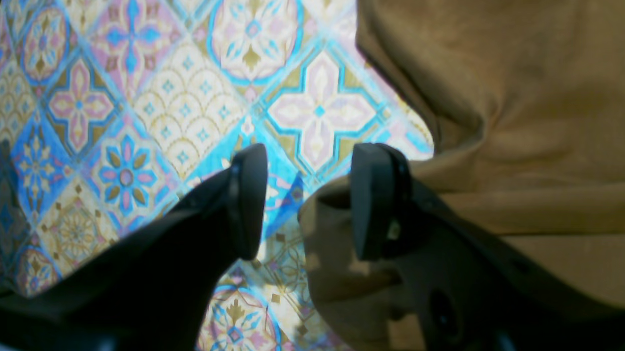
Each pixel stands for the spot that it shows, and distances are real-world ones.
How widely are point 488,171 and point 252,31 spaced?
208mm

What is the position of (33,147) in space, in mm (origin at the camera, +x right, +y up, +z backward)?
(-297, 30, -292)

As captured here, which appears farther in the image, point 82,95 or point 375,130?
point 82,95

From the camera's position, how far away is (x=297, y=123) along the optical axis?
0.720 feet

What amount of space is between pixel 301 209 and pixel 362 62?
122 millimetres

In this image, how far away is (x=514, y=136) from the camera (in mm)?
174

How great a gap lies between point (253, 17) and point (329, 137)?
0.118 m

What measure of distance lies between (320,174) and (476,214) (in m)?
0.109

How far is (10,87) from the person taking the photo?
298 mm

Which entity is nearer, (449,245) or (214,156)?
(449,245)

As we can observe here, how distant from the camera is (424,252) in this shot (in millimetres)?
80

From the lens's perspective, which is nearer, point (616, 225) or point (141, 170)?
point (616, 225)

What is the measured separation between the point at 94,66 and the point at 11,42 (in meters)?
0.125

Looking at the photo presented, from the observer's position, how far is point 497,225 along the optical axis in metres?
0.160

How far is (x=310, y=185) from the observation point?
0.218m

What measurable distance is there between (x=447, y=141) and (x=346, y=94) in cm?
8.0

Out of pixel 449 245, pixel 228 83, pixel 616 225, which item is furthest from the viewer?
pixel 228 83

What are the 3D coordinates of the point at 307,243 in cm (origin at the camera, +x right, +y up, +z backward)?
(-0.4, -5.2, -21.0)

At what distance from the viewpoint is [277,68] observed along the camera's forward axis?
0.222 meters

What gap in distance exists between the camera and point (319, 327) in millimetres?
219

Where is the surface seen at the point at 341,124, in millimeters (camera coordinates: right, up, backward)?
(23, 39, -211)

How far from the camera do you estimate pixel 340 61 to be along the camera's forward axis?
209 mm

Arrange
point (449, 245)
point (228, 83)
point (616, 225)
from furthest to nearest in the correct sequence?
1. point (228, 83)
2. point (616, 225)
3. point (449, 245)
